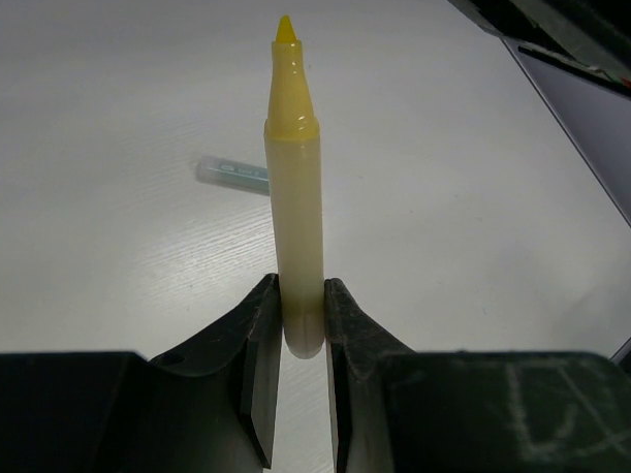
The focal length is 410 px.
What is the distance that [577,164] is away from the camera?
66.4cm

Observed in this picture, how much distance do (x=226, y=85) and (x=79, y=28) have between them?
0.517 ft

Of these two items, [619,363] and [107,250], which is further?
[619,363]

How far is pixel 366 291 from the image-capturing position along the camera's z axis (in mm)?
429

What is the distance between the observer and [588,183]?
2.147ft

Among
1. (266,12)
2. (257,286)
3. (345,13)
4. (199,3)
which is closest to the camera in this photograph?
(257,286)

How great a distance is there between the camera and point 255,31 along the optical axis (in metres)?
0.510

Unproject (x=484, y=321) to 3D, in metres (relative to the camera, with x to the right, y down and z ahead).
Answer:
(0.200, 0.101, 0.471)

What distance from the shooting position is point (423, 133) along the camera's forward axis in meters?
0.554

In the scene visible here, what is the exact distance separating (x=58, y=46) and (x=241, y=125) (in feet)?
0.633

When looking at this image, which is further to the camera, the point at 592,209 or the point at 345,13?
the point at 592,209

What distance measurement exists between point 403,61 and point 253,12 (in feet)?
0.739

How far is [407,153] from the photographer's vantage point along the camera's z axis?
0.529 m

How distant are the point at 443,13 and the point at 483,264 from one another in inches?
17.79

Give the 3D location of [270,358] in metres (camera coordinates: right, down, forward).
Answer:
(-0.009, 0.023, 0.076)

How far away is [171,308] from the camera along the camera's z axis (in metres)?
0.353

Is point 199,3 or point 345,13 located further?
point 345,13

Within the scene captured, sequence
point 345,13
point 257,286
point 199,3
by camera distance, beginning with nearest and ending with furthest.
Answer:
point 257,286 → point 199,3 → point 345,13

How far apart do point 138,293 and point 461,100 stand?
1.722 ft

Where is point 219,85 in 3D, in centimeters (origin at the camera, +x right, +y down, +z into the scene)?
(-10.9, -17.1, 45.9)

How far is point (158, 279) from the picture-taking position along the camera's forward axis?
1.174 feet

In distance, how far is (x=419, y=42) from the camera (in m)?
0.630

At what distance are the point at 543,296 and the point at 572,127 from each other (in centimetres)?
38.5
